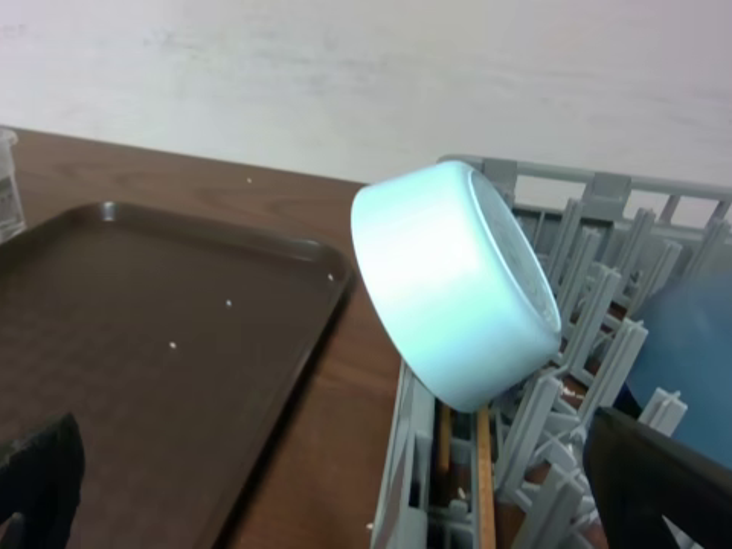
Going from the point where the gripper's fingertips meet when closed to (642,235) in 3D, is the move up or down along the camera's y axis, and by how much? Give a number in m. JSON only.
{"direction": "up", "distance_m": 0.067}

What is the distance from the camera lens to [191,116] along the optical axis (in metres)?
0.639

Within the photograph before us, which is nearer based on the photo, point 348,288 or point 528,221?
point 348,288

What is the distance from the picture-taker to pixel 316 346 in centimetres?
36.8

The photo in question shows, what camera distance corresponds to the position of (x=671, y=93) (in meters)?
0.516

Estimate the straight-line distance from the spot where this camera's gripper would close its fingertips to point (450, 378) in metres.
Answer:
0.110

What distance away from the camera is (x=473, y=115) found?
56.5 cm

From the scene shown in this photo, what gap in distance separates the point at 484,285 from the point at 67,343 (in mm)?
302

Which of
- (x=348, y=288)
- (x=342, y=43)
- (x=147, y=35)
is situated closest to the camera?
(x=348, y=288)

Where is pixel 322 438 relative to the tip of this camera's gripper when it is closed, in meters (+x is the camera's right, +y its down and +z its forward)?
(-0.020, 0.065, 0.205)

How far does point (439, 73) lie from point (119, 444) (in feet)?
1.561

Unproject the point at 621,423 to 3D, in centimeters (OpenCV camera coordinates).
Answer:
(4.1, 2.4, 8.1)

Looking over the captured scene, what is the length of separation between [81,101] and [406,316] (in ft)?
2.220

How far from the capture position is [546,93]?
21.20 inches

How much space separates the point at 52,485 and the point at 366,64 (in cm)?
55.4

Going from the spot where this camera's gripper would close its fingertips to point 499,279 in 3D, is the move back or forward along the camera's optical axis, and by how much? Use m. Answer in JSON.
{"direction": "forward", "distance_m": 0.092}

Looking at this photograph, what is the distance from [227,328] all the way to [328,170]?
0.322m

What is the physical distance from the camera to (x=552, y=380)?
8.85 inches

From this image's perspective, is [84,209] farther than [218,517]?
Yes

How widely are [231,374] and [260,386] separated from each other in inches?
0.91

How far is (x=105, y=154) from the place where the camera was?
0.646 meters

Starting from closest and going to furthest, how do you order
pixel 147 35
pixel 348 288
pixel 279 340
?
pixel 279 340
pixel 348 288
pixel 147 35

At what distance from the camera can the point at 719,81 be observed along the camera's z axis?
0.503m

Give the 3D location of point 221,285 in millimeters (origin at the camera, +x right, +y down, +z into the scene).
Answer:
(-123, 10, 416)

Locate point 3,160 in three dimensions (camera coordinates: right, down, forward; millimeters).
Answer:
(-315, -99, 406)

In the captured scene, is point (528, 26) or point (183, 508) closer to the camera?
point (183, 508)

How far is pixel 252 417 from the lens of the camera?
30.3 centimetres
